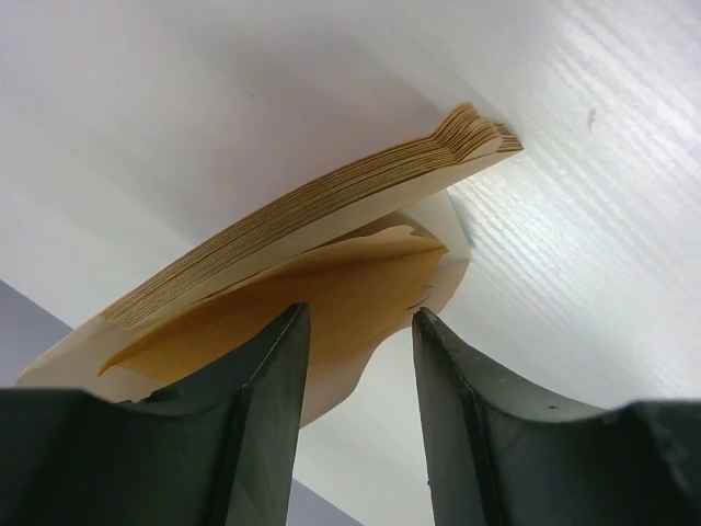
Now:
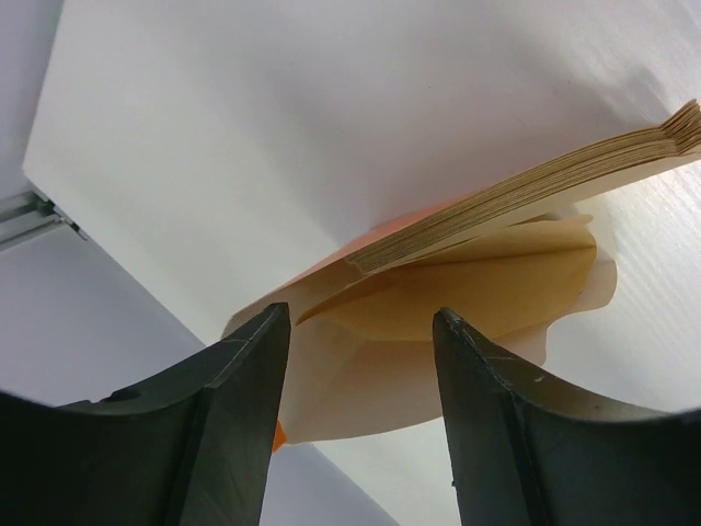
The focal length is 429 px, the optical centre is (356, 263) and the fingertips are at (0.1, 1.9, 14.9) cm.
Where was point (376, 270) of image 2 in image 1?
[140, 322]
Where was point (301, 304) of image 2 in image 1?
[98, 356]
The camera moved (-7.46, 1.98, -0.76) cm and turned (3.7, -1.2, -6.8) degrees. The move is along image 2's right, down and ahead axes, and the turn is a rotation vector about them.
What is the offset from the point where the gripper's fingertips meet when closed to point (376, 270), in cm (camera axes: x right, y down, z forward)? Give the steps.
Match in image 1: (140, 322)
Lens distortion: small
Corrected for the turn = (140, 322) rotated by (-3.7, 1.2, 6.8) degrees = (142, 324)
Parallax in x = 142 − 376 = -234 px
Pixels from centre = 142 − 356 = -214 px
Depth = (focal length × move right − pixels from centre × move ahead) / parallax = (429 × (-7.46) − (-214) × (-0.76)) / (-234) = (-3200.34 − 162.64) / (-234) = -3362.98 / (-234) = 14.4 cm
Right of the camera = (x − centre x) × depth / focal length = (376 − 356) × 14.4 / 429 = 0.7 cm
Down from the camera = (y − centre y) × depth / focal length = (270 − 263) × 14.4 / 429 = 0.2 cm
From the fingertips = (right, down, depth) − fingertips = (0.7, 0.2, 14.4) − (0.1, 1.9, 14.9) = (0.6, -1.7, -0.5) cm
If I closed now, would that point be between the fingertips? maybe
